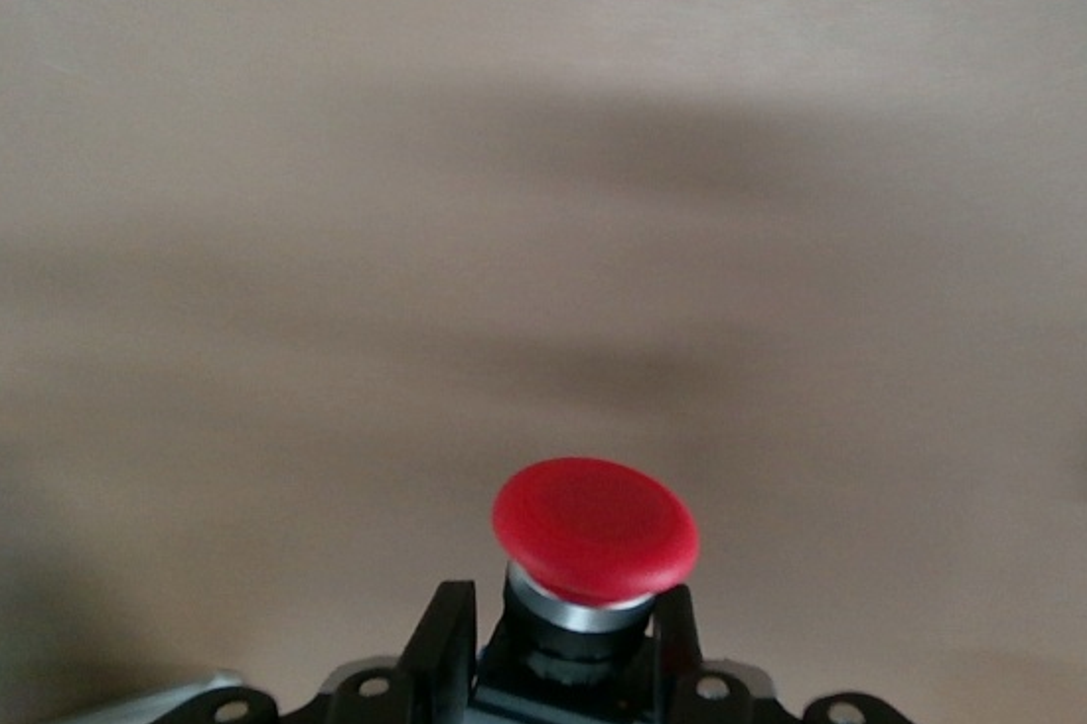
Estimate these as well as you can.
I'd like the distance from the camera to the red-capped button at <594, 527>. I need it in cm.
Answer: 14
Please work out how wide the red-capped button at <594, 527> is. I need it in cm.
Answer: 4
